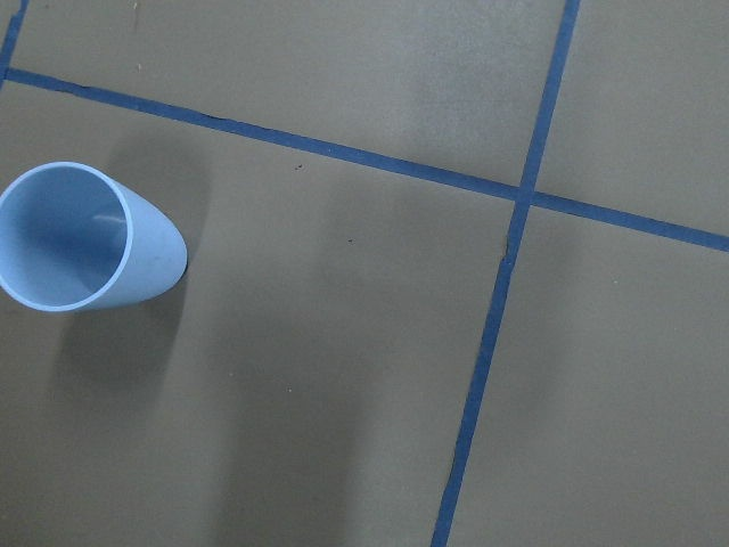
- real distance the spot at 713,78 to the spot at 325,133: 27.2 centimeters
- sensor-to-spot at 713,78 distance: 36.2 centimeters
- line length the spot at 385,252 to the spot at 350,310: 4.7 centimeters
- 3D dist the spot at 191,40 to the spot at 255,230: 15.0 centimeters
